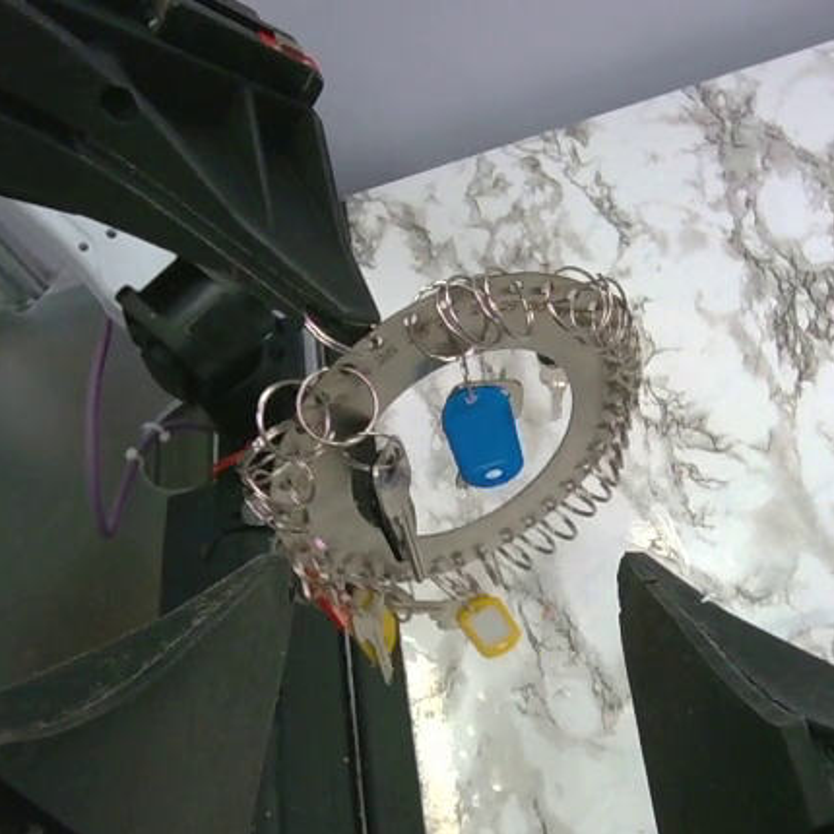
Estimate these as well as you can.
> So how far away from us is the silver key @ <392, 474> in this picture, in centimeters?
The camera is 23.3 centimeters from the silver key @ <392, 474>.
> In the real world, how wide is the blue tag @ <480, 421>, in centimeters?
I'd estimate 2.2 centimeters.
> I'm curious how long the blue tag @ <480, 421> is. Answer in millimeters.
35 millimeters or so.
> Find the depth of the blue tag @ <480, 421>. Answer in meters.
It's roughly 0.243 meters from the lens.
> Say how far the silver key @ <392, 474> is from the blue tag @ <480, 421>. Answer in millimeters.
That's roughly 33 millimeters.
